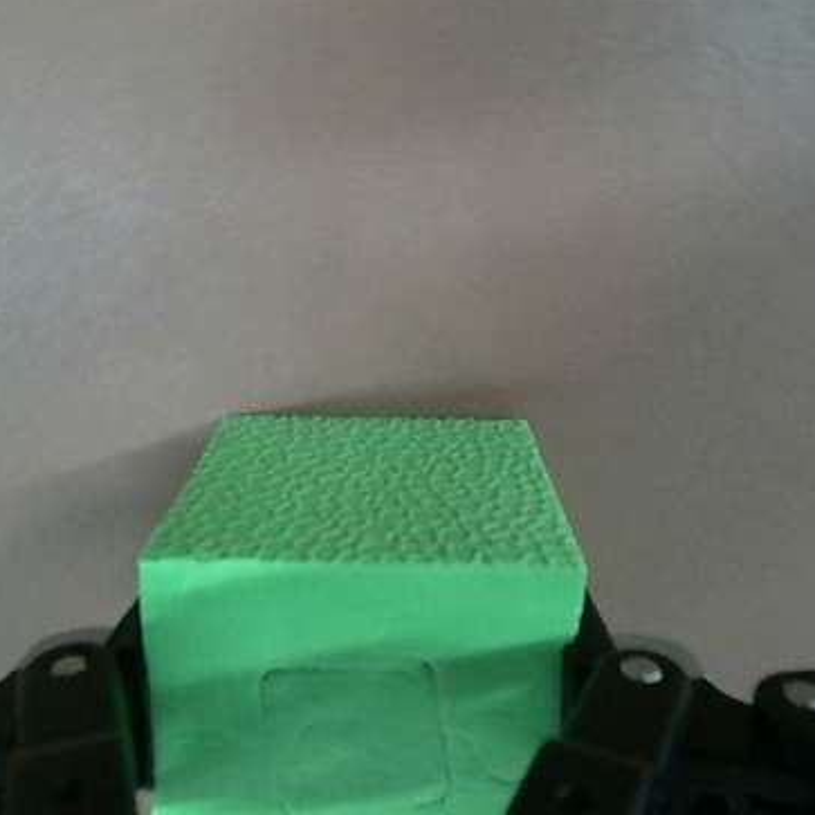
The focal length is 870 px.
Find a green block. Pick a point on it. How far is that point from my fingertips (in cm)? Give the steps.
Where the fingertips would meet: at (372, 614), depth ≈ 16.4 cm
Green block: at (362, 584), depth ≈ 11.4 cm
Forward = object depth - fingertip depth = 11.4 - 16.4 = -5.0 cm
Right of the fingertips ≈ 0.2 cm
Down from the fingertips ≈ -2.3 cm
Total distance = √(forward² + right² + down²) = √((-5.0)² + 0.2² + (-2.3)²) = 5.5 cm
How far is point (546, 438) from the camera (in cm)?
17.7
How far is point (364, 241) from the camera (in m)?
0.168
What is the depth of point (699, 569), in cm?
18.4
